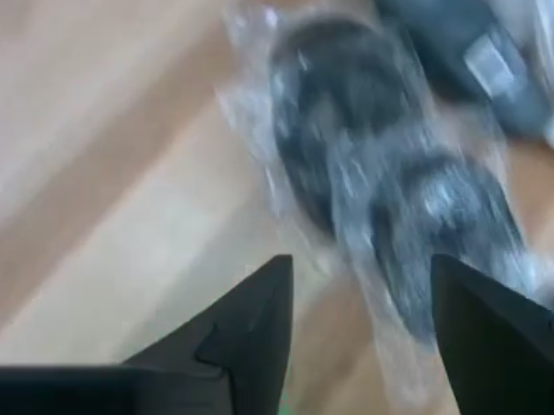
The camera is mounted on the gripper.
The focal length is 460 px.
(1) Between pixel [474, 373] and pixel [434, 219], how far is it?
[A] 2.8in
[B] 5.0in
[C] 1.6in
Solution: B
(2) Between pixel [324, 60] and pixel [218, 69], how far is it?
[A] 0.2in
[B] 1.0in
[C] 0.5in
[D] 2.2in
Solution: D
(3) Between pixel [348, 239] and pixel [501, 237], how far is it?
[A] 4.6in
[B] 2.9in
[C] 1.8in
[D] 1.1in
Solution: B
